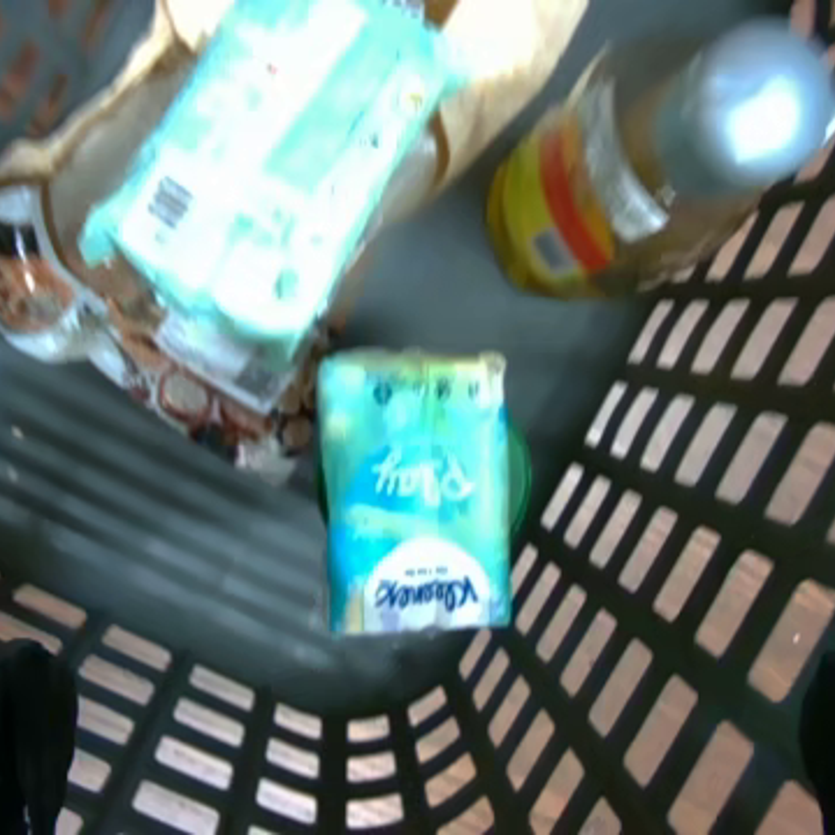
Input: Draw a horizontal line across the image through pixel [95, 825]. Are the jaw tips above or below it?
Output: In the image, the jaw tips are above pixel [95, 825].
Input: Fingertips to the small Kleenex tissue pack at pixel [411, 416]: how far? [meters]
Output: Looks like 0.108 meters.
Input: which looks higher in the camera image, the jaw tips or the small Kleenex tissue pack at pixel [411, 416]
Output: The small Kleenex tissue pack at pixel [411, 416] is higher in the camera image.
